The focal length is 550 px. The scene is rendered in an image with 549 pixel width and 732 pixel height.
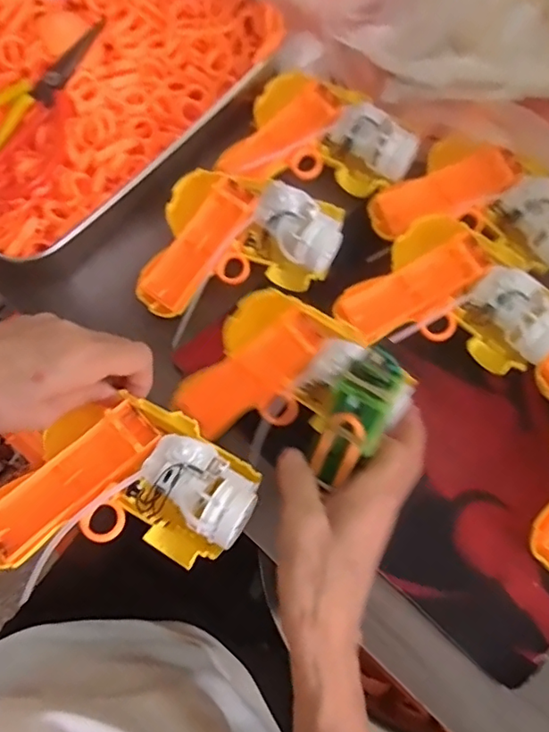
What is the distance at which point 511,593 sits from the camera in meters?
0.35

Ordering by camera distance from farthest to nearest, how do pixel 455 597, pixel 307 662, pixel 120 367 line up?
pixel 455 597, pixel 120 367, pixel 307 662

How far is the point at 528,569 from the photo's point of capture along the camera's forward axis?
36.1 centimetres

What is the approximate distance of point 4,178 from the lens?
43.7cm

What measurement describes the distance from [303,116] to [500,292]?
0.21 meters

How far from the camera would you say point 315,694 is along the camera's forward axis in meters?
0.26

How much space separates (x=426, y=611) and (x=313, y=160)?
0.35 m

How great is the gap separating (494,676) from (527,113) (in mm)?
396

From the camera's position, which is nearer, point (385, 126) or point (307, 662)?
point (307, 662)

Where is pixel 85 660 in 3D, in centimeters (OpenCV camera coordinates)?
(-13.4, 20.8, 36.9)

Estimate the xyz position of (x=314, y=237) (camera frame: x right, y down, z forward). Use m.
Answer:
(0.029, -0.092, 0.407)

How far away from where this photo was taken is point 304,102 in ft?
1.54

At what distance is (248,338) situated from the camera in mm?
391

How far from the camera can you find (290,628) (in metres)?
0.27

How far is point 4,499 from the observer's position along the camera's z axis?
0.31 metres

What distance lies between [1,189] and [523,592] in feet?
1.56

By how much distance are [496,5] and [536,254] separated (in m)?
0.19

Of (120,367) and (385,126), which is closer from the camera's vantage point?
(120,367)

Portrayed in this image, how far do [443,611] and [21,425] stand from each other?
286 mm

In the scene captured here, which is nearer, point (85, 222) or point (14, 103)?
point (85, 222)

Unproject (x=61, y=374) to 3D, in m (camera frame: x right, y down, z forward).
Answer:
(-0.113, 0.005, 0.288)

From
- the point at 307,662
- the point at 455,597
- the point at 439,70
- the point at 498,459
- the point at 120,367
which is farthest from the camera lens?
the point at 439,70

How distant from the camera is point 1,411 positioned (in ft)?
0.92
